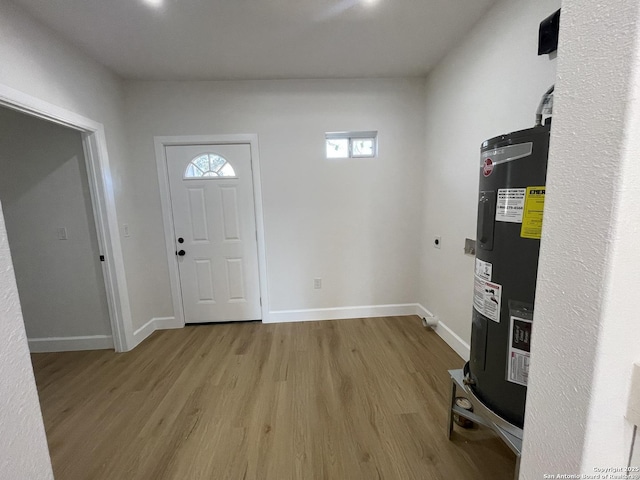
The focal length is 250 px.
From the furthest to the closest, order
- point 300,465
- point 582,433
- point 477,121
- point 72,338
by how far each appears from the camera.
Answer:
point 72,338
point 477,121
point 300,465
point 582,433

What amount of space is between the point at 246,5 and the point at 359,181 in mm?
1647

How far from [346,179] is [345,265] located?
933 millimetres

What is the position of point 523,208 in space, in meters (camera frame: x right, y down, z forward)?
(0.74, -0.11, 0.92)

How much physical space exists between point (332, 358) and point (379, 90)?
2596mm

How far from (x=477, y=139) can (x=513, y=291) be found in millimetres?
1348

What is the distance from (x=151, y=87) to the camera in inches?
97.7

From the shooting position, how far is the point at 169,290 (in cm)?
275

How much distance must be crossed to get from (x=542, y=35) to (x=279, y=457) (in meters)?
2.57

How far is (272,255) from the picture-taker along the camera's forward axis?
109 inches

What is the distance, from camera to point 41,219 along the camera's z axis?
224 centimetres

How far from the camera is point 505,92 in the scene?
5.24ft

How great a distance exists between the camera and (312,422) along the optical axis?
153 cm

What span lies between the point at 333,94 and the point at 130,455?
3105mm

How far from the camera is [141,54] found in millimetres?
2070

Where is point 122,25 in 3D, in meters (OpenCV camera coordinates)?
(-1.36, -1.47, 1.75)

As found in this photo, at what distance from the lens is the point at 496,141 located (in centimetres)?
102

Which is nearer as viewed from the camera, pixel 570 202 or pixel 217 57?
pixel 570 202

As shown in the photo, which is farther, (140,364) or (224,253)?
(224,253)

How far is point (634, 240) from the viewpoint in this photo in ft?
1.31

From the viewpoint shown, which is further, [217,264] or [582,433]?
[217,264]

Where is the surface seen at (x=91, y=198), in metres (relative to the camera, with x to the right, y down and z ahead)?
(-1.97, -0.36, 2.19)

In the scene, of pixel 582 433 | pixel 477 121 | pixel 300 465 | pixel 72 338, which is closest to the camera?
pixel 582 433
